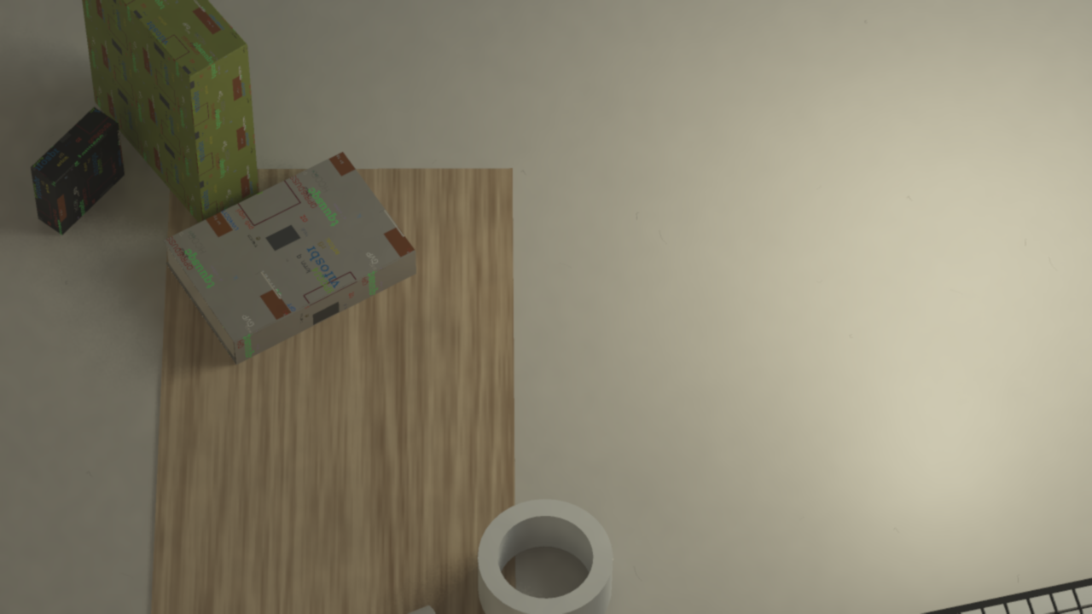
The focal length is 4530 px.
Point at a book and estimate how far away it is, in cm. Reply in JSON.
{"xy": [290, 257], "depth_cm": 376.5}
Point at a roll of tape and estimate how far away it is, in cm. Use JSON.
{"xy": [544, 531], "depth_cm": 363.4}
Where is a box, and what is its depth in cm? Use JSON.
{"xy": [177, 95], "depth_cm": 369.1}
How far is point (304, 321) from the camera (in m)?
3.757
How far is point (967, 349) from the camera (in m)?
3.764
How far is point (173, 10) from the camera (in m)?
3.679
